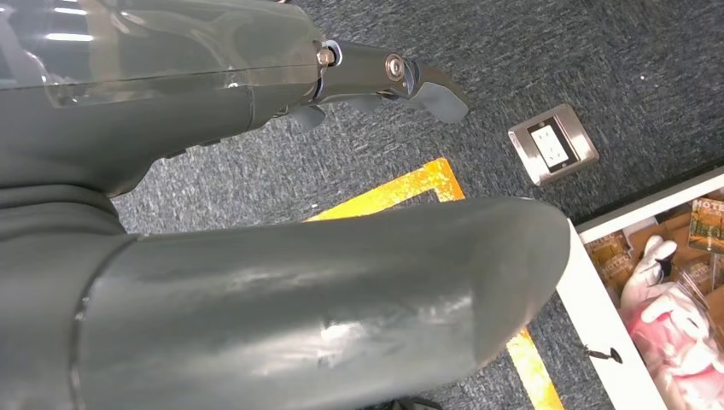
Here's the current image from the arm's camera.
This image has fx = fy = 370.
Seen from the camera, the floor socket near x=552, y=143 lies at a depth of 27.6in.
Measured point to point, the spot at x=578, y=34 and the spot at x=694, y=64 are 8.2in apart.
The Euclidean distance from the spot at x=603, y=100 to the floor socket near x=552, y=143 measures 5.0in.
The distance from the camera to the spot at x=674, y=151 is 26.1in.
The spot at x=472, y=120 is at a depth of 28.9in.
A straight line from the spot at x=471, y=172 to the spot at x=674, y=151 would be 14.2in long.
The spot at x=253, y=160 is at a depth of 31.6in.
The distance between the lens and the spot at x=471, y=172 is 28.4in.
